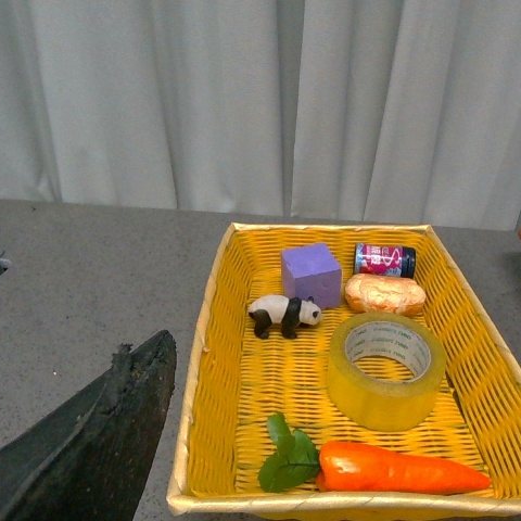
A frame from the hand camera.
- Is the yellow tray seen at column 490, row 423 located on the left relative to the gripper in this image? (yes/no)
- no
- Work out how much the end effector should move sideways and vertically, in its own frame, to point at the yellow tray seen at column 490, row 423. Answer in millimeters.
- right: 145 mm; down: 240 mm
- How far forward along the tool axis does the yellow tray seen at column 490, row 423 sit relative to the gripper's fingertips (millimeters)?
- ~179 mm
